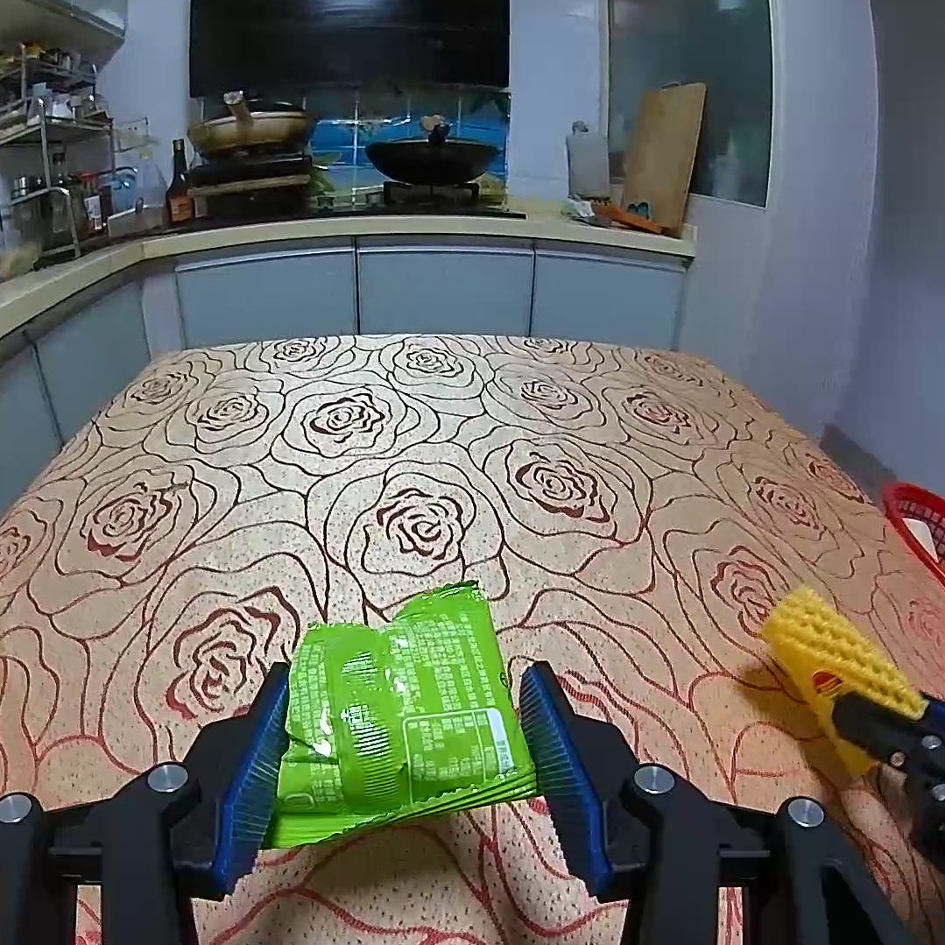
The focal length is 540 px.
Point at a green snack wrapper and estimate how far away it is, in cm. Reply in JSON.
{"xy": [404, 722], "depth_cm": 10.0}
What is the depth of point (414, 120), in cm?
117.2
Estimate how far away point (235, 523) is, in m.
0.29
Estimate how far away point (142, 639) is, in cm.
21.9
